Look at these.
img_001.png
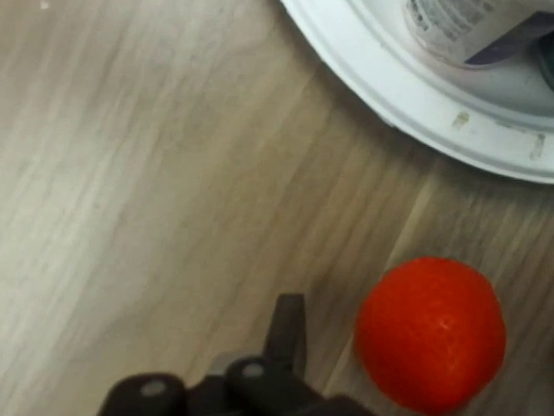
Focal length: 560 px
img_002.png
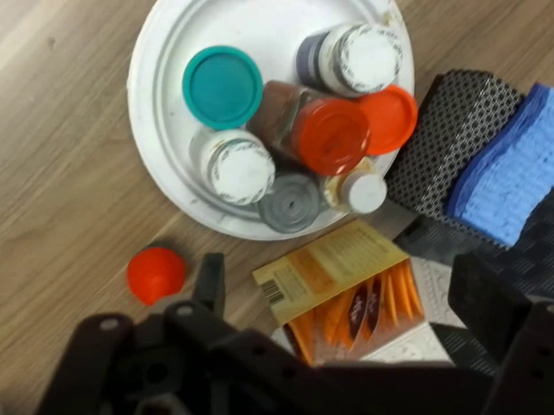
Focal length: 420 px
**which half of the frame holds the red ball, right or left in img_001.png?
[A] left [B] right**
B

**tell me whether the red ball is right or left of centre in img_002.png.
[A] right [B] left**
B

